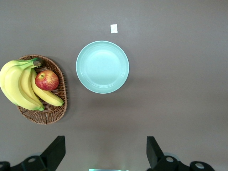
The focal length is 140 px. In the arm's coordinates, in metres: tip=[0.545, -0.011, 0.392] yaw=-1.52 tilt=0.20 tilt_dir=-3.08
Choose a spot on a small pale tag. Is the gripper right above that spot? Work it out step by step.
Small pale tag: pixel (114, 28)
Going straight down, the gripper lands at: (112, 74)
Error right in the picture ~ 0.011 m
Error up in the picture ~ 0.168 m
Picture right, in the arm's axes = (cos(yaw), sin(yaw)) = (cos(-1.52), sin(-1.52)) = (0.051, -0.999)
Picture up, in the arm's axes = (-sin(yaw), cos(yaw)) = (0.999, 0.051)
Move = error right * picture right + error up * picture up = 0.011 * (0.051, -0.999) + 0.168 * (0.999, 0.051) = (0.168, -0.002) m
Target = tip + move = (0.545, -0.011) + (0.168, -0.002) = (0.713, -0.013) m
Length of the move = sqrt(0.168**2 + (-0.002)**2) = 0.168 m
Lined up (within 0.02 m)? 0.168 >= 0.02, so no
